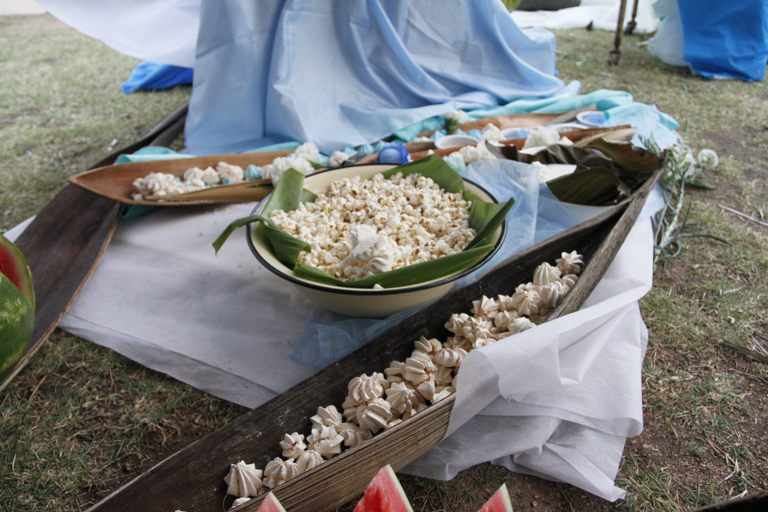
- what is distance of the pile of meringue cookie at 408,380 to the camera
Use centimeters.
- Approximately 78 cm.
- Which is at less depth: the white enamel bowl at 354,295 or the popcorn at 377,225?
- Going with the white enamel bowl.
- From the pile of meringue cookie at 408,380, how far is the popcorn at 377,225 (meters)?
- About 0.28 m.
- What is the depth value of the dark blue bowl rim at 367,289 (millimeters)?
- 836 mm or so.
